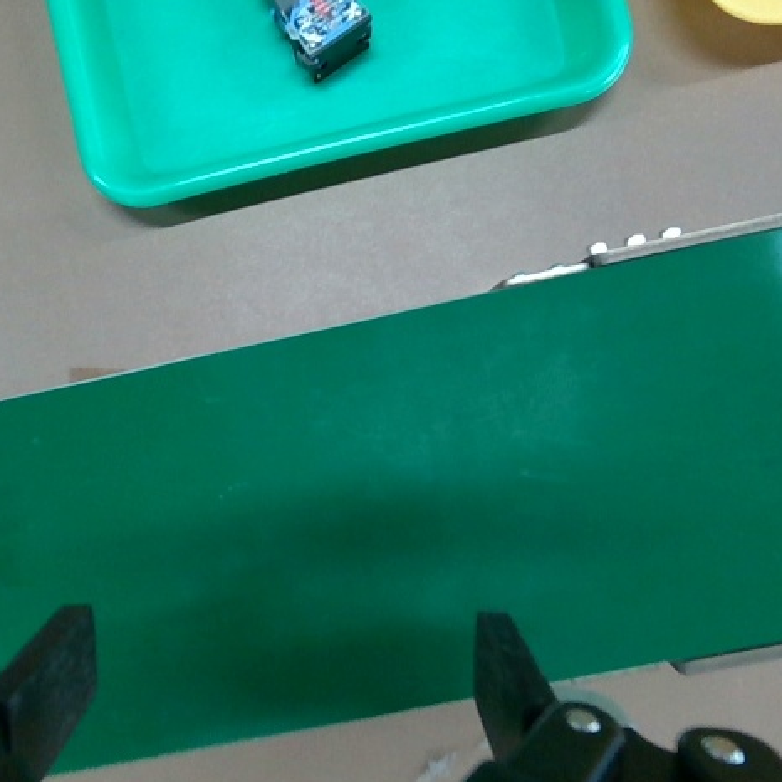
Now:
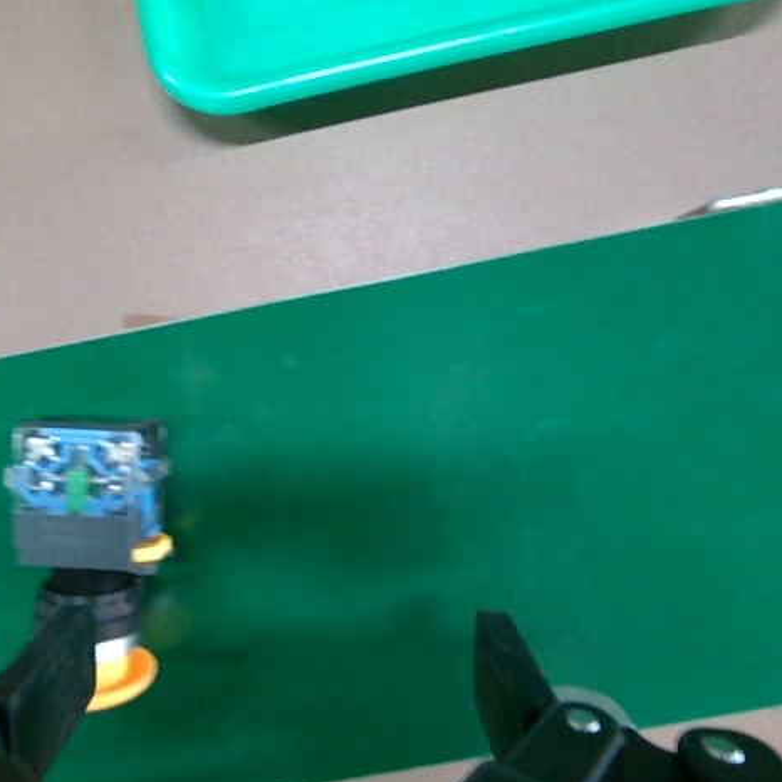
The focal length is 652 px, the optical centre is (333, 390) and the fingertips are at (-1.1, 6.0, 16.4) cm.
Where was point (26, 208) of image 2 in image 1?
out of view
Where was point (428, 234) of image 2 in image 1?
[317, 296]
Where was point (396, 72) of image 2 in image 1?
[286, 169]
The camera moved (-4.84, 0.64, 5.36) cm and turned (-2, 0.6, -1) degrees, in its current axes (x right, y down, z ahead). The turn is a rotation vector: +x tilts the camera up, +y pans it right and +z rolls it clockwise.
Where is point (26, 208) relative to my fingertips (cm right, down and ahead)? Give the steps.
In image 1: out of view, so can't triangulate
Depth by eye ≈ 26.9 cm
Right of the camera ≈ -12.8 cm
Down from the camera ≈ -7.6 cm
Offset = (right, down, depth) − fingertips = (-12.8, -7.6, 26.9) − (-1.1, 6.0, 16.4) = (-11.7, -13.6, 10.5) cm
If I closed now, would that point be between the fingertips? no
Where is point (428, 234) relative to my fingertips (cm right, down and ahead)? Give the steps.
In image 1: (317, 296)
Lens distortion: small
Without the rotation = (317, 296) rotated by (2, -0.6, 1) degrees = (312, 272)
Parallax in x = 312 − 428 = -116 px
Pixels from centre = 312 − 333 = -21 px
Depth = (focal length × move right − pixels from centre × move ahead) / parallax = (652 × (-4.84) − (-21) × 5.36) / (-116) = (-3155.68 − (-112.56)) / (-116) = -3043.12 / (-116) = 26.2 cm
Right of the camera = (x − centre x) × depth / focal length = (428 − 333) × 26.2 / 652 = 3.8 cm
Down from the camera = (y − centre y) × depth / focal length = (234 − 390) × 26.2 / 652 = -6.3 cm
Offset = (right, down, depth) − fingertips = (3.8, -6.3, 26.2) − (-1.1, 6.0, 16.4) = (4.9, -12.3, 9.8) cm
If I closed now, would that point be between the fingertips? no
